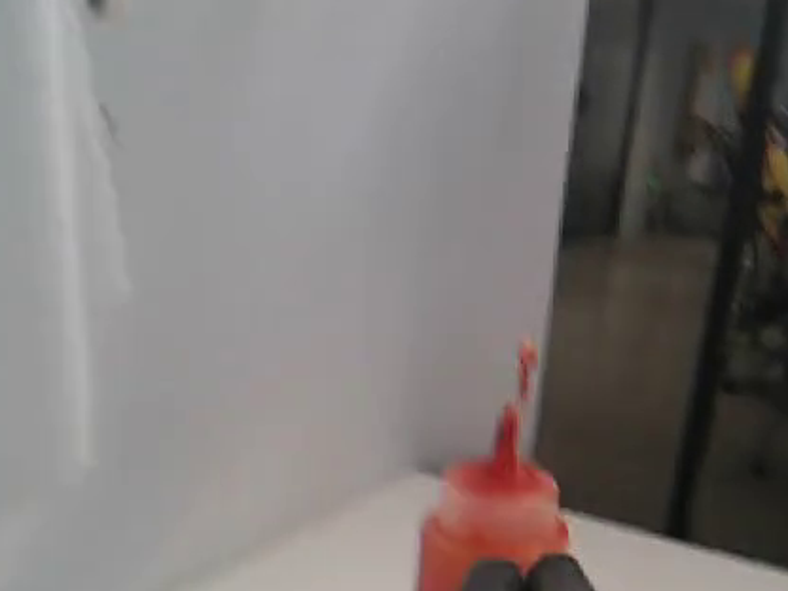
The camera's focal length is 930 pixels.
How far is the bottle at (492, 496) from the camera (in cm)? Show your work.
Actual size ≈ 5.2 cm
Opposite edges: (442, 492), (557, 502)
Size in the image = √((557 - 442)² + (502 - 492)²) = 115 px
Depth = focal length × actual size / size in the image = 930 × 5.2 / 115 = 42.1 cm
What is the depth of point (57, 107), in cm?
33.4
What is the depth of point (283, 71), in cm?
57.7
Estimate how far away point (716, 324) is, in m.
1.40
